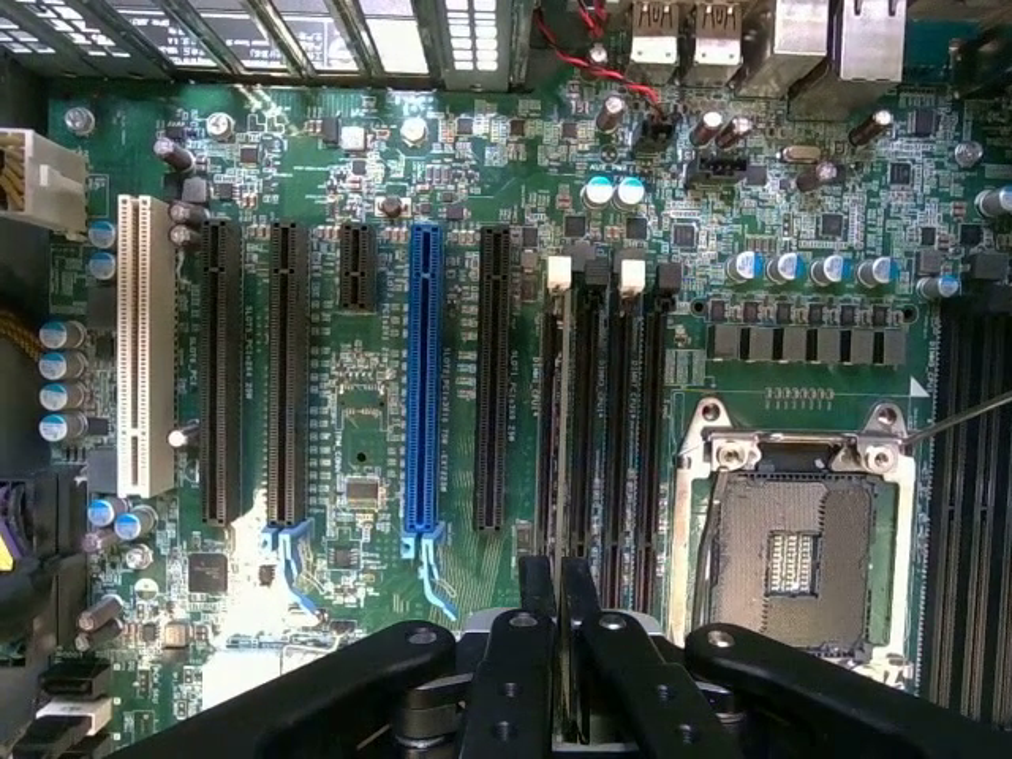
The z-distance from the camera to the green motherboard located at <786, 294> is 19.1 centimeters.
